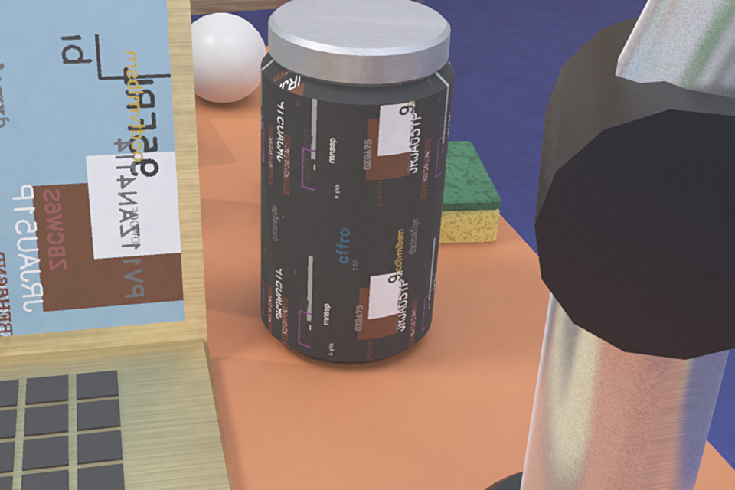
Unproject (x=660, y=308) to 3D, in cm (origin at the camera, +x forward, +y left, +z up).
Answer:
(26.0, -6.8, -1.5)

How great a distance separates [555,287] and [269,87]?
201 millimetres

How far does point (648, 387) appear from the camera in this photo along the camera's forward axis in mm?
284

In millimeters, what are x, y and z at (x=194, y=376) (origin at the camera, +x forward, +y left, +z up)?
(448, 70, -53)

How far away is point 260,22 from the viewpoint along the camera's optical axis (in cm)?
329.2

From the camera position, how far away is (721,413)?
1760mm

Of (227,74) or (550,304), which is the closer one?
(550,304)

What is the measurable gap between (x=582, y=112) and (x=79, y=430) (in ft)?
0.793

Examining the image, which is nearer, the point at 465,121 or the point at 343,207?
the point at 343,207

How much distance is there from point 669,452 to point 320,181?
0.186 m

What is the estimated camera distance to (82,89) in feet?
1.415

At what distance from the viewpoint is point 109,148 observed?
44.0 cm

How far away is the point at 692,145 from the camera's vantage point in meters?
0.239

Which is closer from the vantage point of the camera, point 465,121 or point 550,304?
point 550,304

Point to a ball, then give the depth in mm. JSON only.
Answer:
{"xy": [226, 57], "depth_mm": 687}

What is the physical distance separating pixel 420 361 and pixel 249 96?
30.8 centimetres

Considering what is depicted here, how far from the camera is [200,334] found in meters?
0.471

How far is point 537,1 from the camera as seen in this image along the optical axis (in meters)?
3.598
